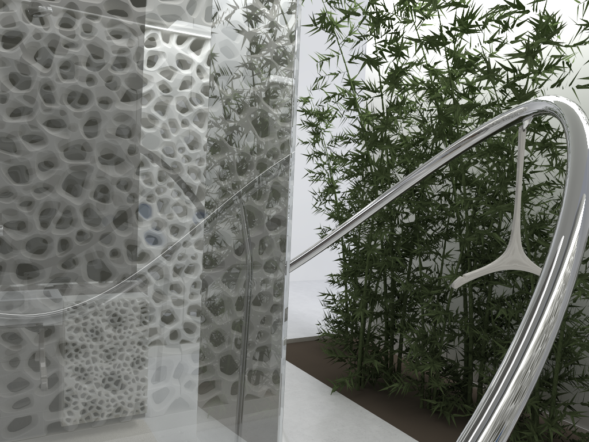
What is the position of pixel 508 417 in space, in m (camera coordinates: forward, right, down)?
(0.76, 0.32, 0.29)

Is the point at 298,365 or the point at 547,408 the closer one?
the point at 547,408

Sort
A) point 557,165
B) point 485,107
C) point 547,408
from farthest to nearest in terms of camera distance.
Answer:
point 485,107 > point 547,408 > point 557,165

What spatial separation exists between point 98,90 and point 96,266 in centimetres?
47

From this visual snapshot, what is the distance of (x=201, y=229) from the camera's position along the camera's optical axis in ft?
4.99

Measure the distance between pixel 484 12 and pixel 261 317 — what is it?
4.10 m

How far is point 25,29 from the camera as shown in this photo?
4.13ft

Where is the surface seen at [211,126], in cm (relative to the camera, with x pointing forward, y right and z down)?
(152, -25, -28)

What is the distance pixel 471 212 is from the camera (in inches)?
151

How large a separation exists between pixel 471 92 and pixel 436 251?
51.5 inches

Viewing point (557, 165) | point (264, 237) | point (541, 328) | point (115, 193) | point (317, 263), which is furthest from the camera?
point (317, 263)

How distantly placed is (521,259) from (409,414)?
2645 mm

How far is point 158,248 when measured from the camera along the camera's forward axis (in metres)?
1.46

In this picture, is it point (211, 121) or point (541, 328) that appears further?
point (211, 121)

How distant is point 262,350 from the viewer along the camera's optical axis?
165cm

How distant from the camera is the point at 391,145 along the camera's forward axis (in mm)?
3853

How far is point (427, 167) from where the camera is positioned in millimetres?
2277

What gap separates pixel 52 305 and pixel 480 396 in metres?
3.56

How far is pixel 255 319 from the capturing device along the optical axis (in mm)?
1629

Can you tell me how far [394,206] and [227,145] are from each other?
2987mm

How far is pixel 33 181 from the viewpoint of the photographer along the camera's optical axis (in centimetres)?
129

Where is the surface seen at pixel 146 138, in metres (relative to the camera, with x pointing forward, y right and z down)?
(1.42, -0.41, -0.23)

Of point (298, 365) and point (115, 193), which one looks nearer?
point (115, 193)
